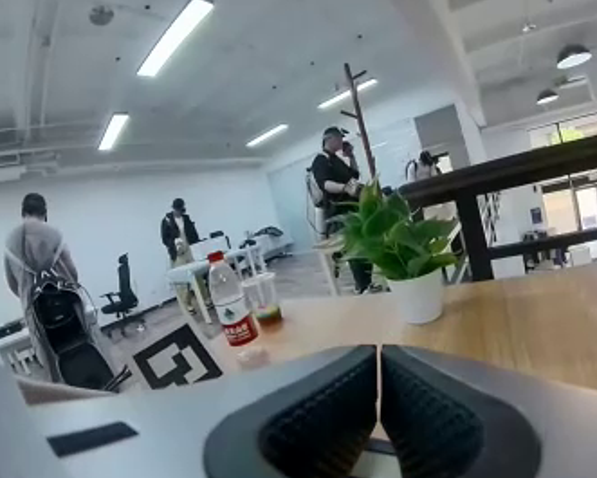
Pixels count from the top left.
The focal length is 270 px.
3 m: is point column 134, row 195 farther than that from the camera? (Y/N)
Y
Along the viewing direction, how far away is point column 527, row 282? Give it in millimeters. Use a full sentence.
The depth of point column 527, row 282 is 432 mm.
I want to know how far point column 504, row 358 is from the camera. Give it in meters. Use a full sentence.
Point column 504, row 358 appears at a camera distance of 0.279 m.
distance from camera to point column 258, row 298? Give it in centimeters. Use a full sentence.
Point column 258, row 298 has a depth from the camera of 71.0 cm.
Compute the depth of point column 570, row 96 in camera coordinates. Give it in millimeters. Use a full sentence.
In camera coordinates, point column 570, row 96 has a depth of 3833 mm.
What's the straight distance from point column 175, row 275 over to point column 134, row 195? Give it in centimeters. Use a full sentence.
The real-world distance between point column 175, row 275 and point column 134, row 195 is approximately 285.2 cm.
